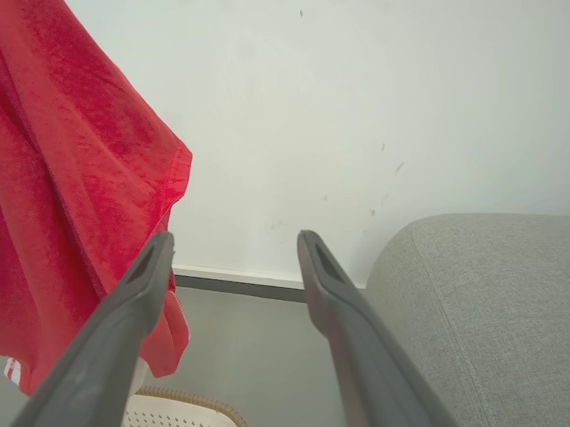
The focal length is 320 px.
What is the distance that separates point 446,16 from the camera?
1.559 feet

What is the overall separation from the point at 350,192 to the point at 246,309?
36.6 centimetres

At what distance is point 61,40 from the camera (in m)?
0.18

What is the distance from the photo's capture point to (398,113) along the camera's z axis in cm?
54.0

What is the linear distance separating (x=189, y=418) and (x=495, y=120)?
25.32 inches

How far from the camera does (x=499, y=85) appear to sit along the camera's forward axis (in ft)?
1.66

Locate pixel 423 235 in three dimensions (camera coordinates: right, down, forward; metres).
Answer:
(0.181, 0.030, 0.431)

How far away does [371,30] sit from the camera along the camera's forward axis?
0.49 meters

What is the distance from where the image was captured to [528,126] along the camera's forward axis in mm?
523

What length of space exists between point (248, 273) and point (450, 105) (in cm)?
50.7

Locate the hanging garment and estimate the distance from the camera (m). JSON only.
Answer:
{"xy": [53, 189], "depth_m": 0.170}

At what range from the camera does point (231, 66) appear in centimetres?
53.9

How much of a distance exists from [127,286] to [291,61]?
51.8 centimetres

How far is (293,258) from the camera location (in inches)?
27.28

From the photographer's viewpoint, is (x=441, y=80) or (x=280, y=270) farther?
(x=280, y=270)

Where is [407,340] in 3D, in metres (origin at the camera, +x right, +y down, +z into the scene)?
(0.129, 0.134, 0.335)

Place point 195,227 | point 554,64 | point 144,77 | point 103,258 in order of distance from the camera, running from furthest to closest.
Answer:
point 195,227
point 144,77
point 554,64
point 103,258

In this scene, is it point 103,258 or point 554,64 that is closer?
point 103,258
